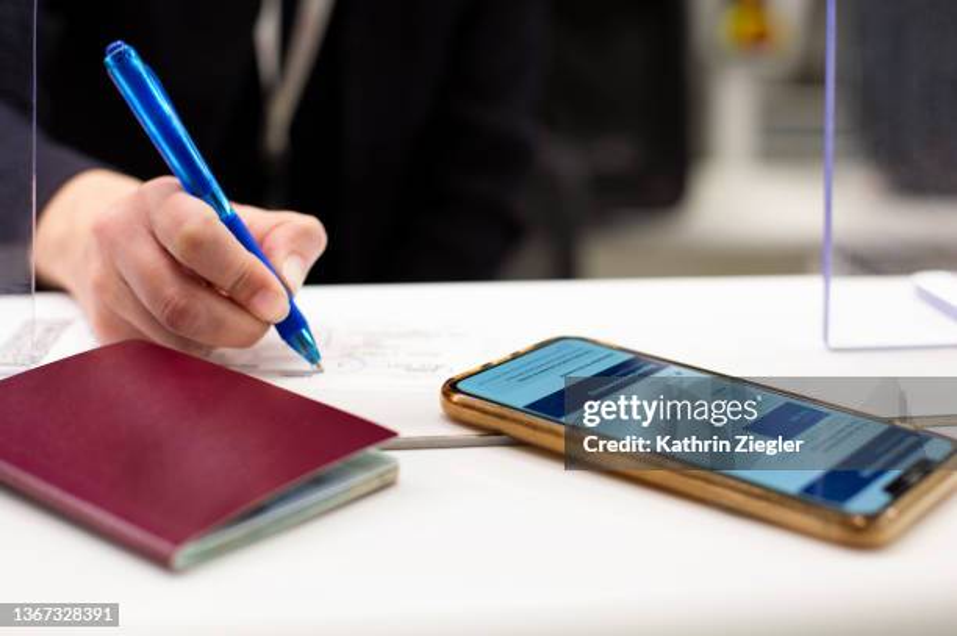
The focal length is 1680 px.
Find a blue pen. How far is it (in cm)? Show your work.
Location: (191, 167)
Endpoints: (110, 46), (316, 364)
Size in the image = √((316 − 110)² + (364 − 46)²) = 379 px
True size ≈ 13.3 cm
Depth = focal length × true size ÷ size in the image = 1680 × 13.3 ÷ 379 = 59.0 cm
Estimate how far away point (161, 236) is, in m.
0.60
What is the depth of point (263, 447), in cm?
49.5
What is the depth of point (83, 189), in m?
0.75
